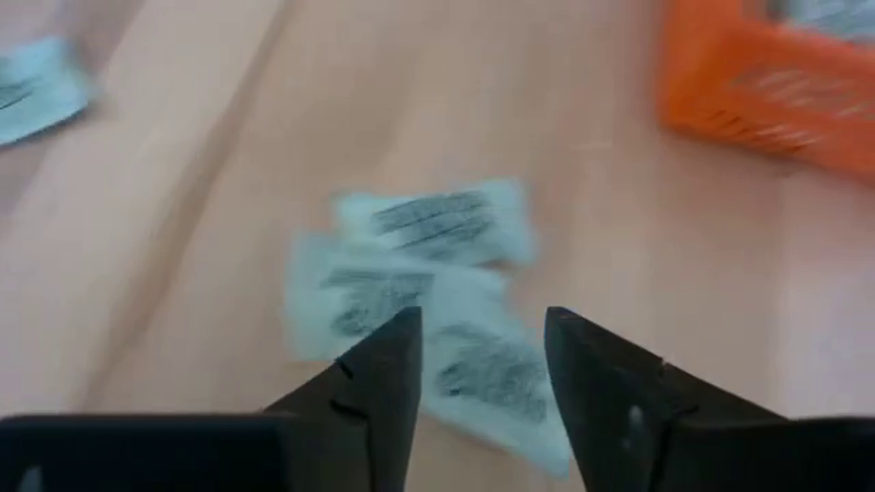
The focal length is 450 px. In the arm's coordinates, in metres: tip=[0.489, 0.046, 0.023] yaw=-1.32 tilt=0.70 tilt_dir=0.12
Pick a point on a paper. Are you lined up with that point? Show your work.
Paper: at (47, 89)
Where the gripper would land if it went straight down: (473, 332)
Offset right in the picture ≈ -0.131 m
Offset up in the picture ≈ 0.071 m
Picture right, in the arm's axes = (cos(yaw), sin(yaw)) = (cos(-1.32), sin(-1.32)) = (0.248, -0.969)
Picture up, in the arm's axes = (-sin(yaw), cos(yaw)) = (0.969, 0.248)
Move = offset right · picture right + offset up · picture up = -0.131 · (0.248, -0.969) + 0.071 · (0.969, 0.248) = (0.036, 0.145) m
Goal = tip + move = (0.489, 0.046) + (0.036, 0.145) = (0.525, 0.191) m
Length of the move = √(0.036² + 0.145²) = 0.149 m
Lined up (within 0.02 m)? 0.149 ≥ 0.02, so no
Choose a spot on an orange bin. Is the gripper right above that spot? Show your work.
Orange bin: at (767, 89)
Where the gripper would land if it went straight down: (473, 332)
Offset right in the picture ≈ 0.080 m
Offset up in the picture ≈ 0.066 m
Picture right, in the arm's axes = (cos(yaw), sin(yaw)) = (cos(-1.32), sin(-1.32)) = (0.248, -0.969)
Picture up, in the arm's axes = (-sin(yaw), cos(yaw)) = (0.969, 0.248)
Move = offset right · picture right + offset up · picture up = 0.080 · (0.248, -0.969) + 0.066 · (0.969, 0.248) = (0.084, -0.061) m
Goal = tip + move = (0.489, 0.046) + (0.084, -0.061) = (0.573, -0.015) m
Length of the move = √(0.084² + (-0.061)²) = 0.104 m
Lined up (within 0.02 m)? 0.104 ≥ 0.02, so no
